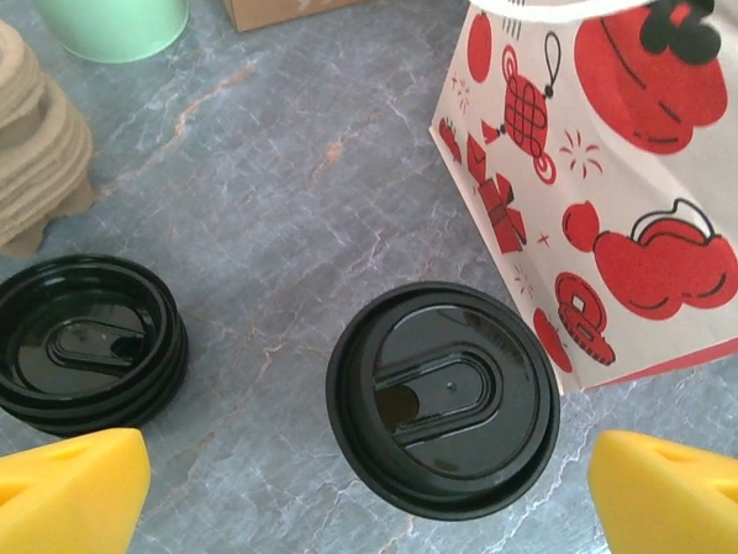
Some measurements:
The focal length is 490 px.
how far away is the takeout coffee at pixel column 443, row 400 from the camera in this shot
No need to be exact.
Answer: 0.17 meters
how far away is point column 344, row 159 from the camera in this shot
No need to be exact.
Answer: 0.35 meters
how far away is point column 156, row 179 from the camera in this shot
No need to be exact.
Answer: 0.33 meters
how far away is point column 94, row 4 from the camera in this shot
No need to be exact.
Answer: 0.32 meters
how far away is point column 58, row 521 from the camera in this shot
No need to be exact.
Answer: 0.07 meters
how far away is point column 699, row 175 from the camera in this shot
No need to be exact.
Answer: 0.16 meters
